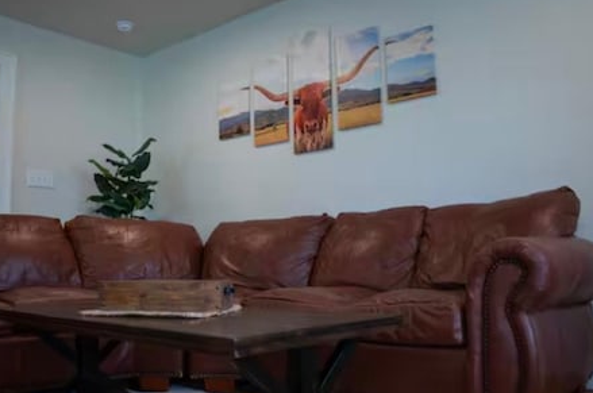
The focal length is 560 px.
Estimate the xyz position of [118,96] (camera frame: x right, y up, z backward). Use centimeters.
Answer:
(-149, 83, -462)

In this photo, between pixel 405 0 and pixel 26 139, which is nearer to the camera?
pixel 405 0

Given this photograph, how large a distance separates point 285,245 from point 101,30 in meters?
2.37

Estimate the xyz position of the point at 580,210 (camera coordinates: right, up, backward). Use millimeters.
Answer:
(1248, -61, -2528)

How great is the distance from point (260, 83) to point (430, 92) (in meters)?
1.28

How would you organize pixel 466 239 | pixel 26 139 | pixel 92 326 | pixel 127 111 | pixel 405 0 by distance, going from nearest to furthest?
pixel 92 326 → pixel 466 239 → pixel 405 0 → pixel 26 139 → pixel 127 111

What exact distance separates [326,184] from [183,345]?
2.44m

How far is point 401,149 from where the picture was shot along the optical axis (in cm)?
319

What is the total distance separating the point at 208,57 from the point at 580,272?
3112 millimetres

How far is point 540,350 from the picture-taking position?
182 cm

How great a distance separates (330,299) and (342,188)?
1.18m

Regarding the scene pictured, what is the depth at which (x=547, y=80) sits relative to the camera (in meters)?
2.77

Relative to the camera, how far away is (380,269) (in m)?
2.72

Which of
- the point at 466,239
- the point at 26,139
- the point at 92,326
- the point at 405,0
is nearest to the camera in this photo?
the point at 92,326

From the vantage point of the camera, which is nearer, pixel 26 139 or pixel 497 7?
pixel 497 7

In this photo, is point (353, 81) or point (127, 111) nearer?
point (353, 81)

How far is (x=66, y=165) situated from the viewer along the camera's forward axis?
4223 mm

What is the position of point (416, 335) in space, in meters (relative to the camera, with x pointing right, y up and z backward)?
(0.42, -0.49, -1.99)

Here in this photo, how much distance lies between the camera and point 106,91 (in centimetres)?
454

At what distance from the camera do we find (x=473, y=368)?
1856 mm

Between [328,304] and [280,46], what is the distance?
2139 millimetres

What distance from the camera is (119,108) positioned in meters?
4.64

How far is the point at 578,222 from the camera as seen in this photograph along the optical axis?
8.54ft
